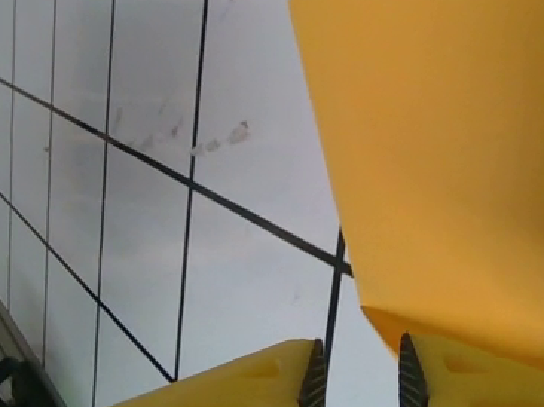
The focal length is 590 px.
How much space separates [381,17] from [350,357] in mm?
110

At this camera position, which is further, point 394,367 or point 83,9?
point 83,9

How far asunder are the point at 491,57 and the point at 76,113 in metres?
0.319

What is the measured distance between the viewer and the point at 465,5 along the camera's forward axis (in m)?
0.116

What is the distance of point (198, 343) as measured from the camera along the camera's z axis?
277mm

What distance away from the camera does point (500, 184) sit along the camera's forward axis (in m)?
0.119

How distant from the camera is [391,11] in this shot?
0.134 m

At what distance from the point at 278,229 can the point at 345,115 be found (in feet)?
0.225

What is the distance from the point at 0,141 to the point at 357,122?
0.469 metres

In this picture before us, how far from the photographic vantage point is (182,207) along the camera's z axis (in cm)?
27.9

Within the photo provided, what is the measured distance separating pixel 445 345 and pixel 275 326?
14.6 centimetres

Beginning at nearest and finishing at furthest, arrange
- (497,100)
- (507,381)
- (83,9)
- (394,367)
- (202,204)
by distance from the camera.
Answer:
(507,381) → (497,100) → (394,367) → (202,204) → (83,9)

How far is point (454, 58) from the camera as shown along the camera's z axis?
0.400 feet

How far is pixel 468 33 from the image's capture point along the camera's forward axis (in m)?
0.117

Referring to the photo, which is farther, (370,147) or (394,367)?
(394,367)

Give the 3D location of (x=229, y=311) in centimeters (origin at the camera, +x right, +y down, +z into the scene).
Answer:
(-1.7, 4.4, 25.2)

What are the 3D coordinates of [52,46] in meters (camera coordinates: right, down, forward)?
(-0.148, -0.108, 0.414)

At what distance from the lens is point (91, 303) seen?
1.267ft

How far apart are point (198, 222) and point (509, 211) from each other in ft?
0.555

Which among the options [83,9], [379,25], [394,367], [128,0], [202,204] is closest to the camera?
[379,25]

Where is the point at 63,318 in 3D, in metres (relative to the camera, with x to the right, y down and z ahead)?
(-0.142, 0.078, 0.435)

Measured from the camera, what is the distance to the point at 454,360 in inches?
3.11

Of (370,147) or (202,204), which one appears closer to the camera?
(370,147)
